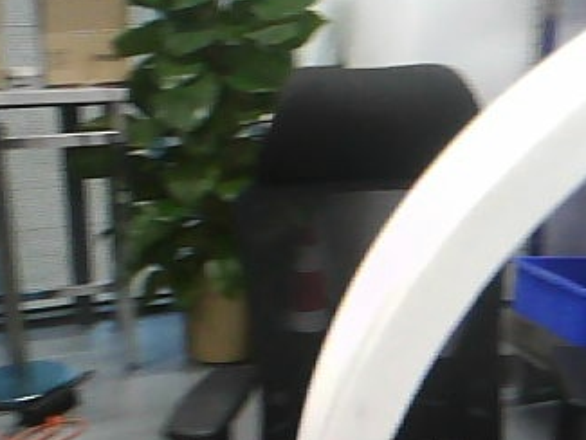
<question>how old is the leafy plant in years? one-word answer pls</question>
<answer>Unknown</answer>
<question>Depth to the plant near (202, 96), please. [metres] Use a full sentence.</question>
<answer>Along the camera's viewing axis, the plant near (202, 96) is 2.61 m out.</answer>
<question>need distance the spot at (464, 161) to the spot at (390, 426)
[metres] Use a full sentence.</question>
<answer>The distance of the spot at (464, 161) from the spot at (390, 426) is about 0.03 m.</answer>
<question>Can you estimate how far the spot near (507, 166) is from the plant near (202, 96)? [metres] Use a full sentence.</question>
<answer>From the plant near (202, 96) to the spot near (507, 166) it is 2.57 m.</answer>
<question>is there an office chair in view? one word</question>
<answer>Yes</answer>
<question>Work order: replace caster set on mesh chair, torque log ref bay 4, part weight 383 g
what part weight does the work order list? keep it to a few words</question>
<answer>383 g</answer>
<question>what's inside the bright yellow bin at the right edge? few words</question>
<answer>The bin is blue, not yellow</answer>
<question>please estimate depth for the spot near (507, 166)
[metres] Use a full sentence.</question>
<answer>Relative to the camera, the spot near (507, 166) sits at a depth of 0.08 m.</answer>
